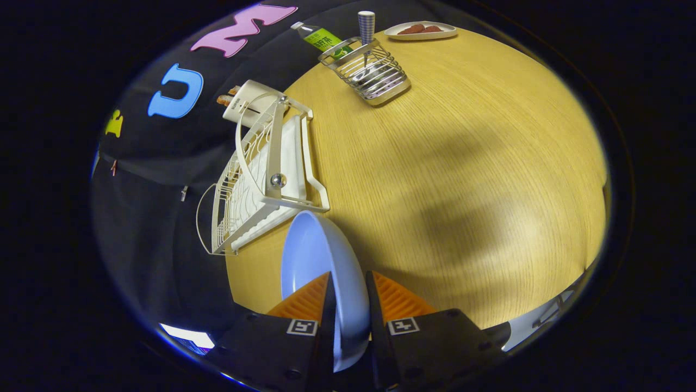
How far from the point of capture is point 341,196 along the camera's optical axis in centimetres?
22.4

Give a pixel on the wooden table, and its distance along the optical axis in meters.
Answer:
(461, 164), 0.134 meters

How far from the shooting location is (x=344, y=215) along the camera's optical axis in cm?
21.6

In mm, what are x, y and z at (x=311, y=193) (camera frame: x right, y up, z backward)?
(-60, 17, -256)

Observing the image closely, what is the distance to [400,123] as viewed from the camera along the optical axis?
185 mm

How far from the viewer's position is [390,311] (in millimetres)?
80

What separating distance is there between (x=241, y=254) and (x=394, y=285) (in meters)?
0.452

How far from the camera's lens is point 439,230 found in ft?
0.460

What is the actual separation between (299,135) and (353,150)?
0.434 feet

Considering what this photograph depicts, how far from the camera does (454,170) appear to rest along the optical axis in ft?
0.454

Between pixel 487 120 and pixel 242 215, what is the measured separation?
20.37 inches

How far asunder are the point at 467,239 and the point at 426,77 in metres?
0.237

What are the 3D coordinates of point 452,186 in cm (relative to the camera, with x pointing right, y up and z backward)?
(8.7, 1.7, -13.9)

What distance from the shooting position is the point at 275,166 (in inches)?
6.79

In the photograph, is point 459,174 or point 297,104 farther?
point 297,104

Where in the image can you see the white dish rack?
(272,179)

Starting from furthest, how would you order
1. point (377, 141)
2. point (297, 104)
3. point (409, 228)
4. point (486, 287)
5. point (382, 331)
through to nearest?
point (297, 104)
point (377, 141)
point (409, 228)
point (486, 287)
point (382, 331)

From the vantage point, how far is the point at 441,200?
0.471 ft

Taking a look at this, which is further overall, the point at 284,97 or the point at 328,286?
the point at 284,97

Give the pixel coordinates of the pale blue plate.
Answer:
[317,256]
